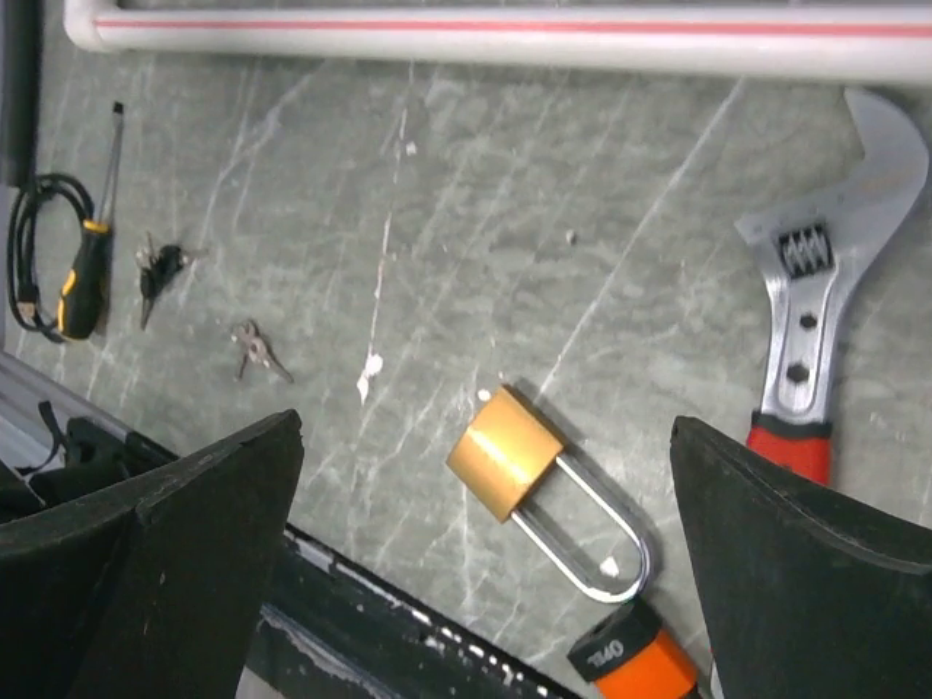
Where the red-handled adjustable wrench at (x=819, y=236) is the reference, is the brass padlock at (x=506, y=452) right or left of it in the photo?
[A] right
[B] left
B

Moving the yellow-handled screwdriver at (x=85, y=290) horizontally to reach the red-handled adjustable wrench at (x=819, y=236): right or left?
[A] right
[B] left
A

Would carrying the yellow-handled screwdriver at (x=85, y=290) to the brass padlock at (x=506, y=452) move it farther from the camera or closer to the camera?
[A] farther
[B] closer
B

